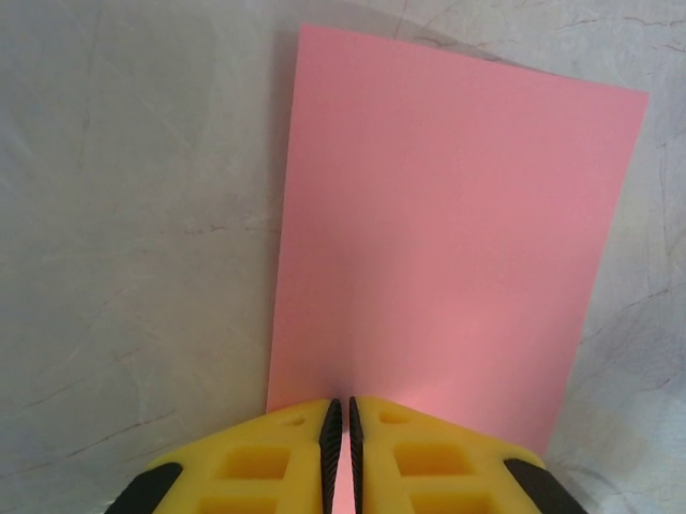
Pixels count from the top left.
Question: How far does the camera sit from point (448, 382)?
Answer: approx. 106 mm

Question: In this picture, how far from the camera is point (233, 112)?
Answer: approx. 62 mm

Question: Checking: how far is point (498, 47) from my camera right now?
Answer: approx. 79 mm

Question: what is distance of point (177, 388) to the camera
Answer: approx. 73 mm

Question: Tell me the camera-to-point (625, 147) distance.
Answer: approx. 107 mm

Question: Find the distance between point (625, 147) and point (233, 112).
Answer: approx. 101 mm

